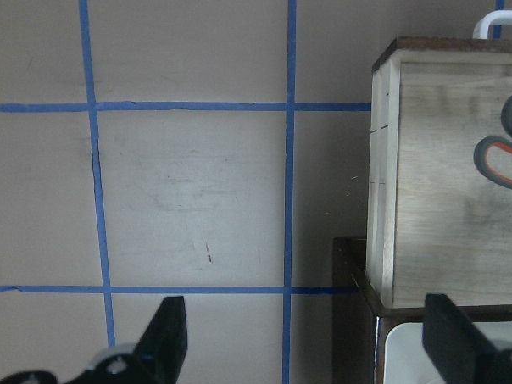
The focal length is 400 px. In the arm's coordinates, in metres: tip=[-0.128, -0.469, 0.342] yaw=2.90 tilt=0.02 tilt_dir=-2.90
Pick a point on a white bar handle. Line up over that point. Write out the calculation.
White bar handle: pixel (511, 17)
Where the gripper would land: (286, 179)
Offset right in the image ≈ 0.191 m
Offset up in the image ≈ 0.154 m
Image right, in the arm's axes = (cos(yaw), sin(yaw)) = (cos(2.90), sin(2.90)) = (-0.971, 0.239)
Image up, in the arm's axes = (-sin(yaw), cos(yaw)) = (-0.239, -0.971)
Move = offset right × image right + offset up × image up = 0.191 × (-0.971, 0.239) + 0.154 × (-0.239, -0.971) = (-0.222, -0.104) m
Goal = tip + move = (-0.128, -0.469) + (-0.222, -0.104) = (-0.350, -0.573) m
Distance to move = √((-0.222)² + (-0.104)²) = 0.245 m
Lined up before moving (within 0.02 m)? 0.245 ≥ 0.02, so no
